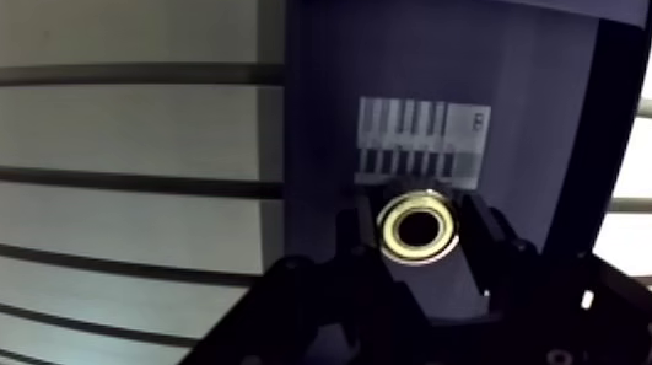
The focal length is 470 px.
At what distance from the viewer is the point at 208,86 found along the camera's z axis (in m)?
0.176

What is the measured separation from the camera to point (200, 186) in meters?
0.201

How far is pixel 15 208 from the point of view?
207 mm

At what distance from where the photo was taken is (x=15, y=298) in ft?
0.778

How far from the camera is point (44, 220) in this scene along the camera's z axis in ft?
0.685

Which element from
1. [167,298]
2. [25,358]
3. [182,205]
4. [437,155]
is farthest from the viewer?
[25,358]

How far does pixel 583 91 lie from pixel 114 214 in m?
0.211

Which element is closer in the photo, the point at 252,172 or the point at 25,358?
the point at 252,172

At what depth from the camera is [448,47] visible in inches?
6.27

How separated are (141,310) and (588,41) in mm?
247

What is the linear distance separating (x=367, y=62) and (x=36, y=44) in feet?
0.456

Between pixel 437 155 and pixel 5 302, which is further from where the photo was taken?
pixel 5 302

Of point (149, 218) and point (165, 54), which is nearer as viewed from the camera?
point (165, 54)

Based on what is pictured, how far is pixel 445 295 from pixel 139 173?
0.493 feet

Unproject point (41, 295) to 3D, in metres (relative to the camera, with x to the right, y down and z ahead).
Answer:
(-0.167, 0.067, 0.234)

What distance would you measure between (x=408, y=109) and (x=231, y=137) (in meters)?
0.070

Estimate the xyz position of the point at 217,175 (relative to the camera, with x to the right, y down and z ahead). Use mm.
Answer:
(-45, -3, 193)

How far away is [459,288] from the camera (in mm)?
212

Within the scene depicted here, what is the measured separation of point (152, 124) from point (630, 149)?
210 mm

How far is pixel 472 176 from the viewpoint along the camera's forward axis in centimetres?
18.4

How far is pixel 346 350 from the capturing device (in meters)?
0.229

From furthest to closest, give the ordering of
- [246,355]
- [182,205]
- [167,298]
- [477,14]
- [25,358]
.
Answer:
[25,358] → [167,298] → [182,205] → [477,14] → [246,355]

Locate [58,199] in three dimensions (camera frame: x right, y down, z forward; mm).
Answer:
(-130, 9, 203)
